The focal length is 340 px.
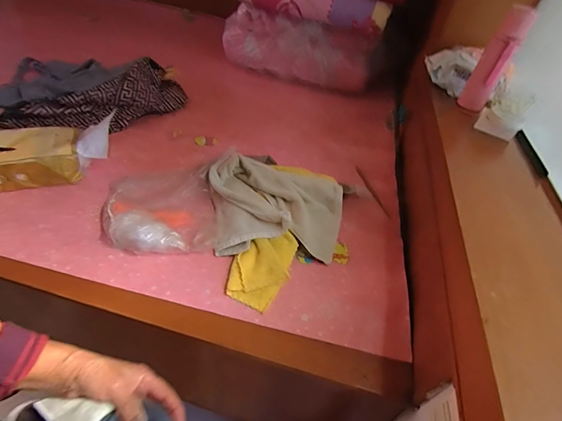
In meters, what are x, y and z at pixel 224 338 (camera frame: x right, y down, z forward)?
(-0.111, 0.250, 0.664)

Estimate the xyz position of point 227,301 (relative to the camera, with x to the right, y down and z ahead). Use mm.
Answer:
(-110, 186, 688)

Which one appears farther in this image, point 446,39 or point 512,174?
point 446,39

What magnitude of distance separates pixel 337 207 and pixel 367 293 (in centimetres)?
24.3

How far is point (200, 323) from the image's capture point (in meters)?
0.669

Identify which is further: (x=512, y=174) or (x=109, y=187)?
(x=109, y=187)

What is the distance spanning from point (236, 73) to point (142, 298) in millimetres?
1074

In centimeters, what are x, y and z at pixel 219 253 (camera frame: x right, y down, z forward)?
(-13.7, 9.6, 75.4)

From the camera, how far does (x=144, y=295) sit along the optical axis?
2.246 feet

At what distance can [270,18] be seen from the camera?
51.44 inches

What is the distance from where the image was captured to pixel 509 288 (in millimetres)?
523

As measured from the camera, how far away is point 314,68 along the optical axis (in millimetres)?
1401

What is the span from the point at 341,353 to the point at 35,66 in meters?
1.385

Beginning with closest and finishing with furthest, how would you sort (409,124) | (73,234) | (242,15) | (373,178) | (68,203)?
(73,234) → (68,203) → (373,178) → (409,124) → (242,15)

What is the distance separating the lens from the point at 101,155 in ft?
2.839

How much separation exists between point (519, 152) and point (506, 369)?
0.587m

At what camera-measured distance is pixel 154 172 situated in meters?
0.943

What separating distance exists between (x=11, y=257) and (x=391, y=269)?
0.835 metres

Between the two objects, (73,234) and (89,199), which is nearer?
(73,234)

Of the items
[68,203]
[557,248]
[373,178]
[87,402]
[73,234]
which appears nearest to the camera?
[87,402]

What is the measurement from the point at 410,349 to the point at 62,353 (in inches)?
23.12

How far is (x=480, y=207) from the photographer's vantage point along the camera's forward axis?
0.650m

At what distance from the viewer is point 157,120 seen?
112.3 cm
